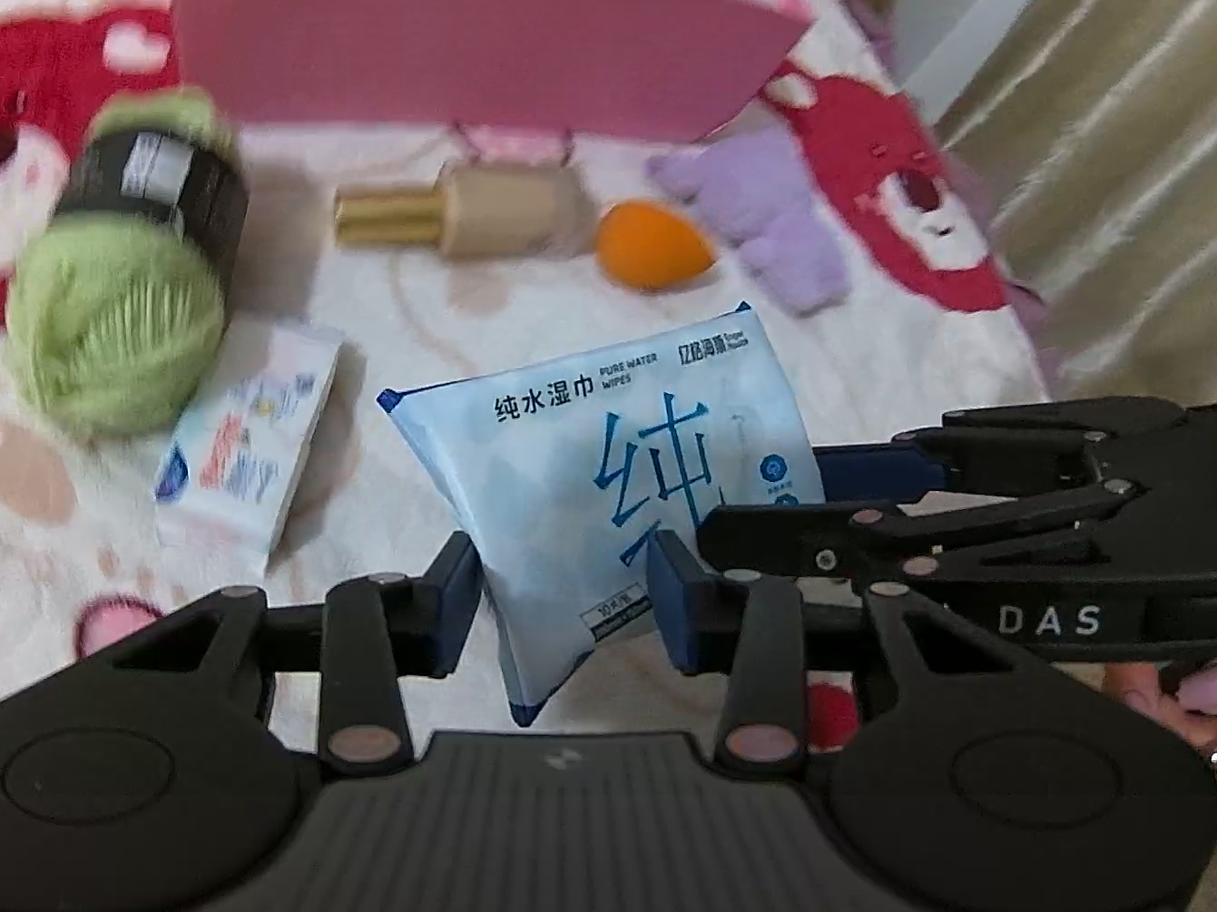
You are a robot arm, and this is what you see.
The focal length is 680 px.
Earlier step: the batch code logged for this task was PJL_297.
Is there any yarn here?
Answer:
Yes, there is a ball of yarn on the left.
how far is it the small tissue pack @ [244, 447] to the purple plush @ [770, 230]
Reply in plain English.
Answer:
Straight-line distance, the small tissue pack @ [244, 447] to the purple plush @ [770, 230]: 0.258 m.
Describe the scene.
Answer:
Black gripper jaws are around a light blue packet of wipes above a white cloth printed with red and pink bears. Behind it are a green ball of yarn, a small white packet, a beige bottle with a gold cap, an orange egg-shaped item and a fuzzy purple item. A large pink object is at the top, and shiny gold-beige fabric hangs on the right.
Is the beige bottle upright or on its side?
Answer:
The beige bottle is lying on its side.
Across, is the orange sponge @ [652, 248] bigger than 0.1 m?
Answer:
No
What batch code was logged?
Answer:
The logged batch code was PJL_297.
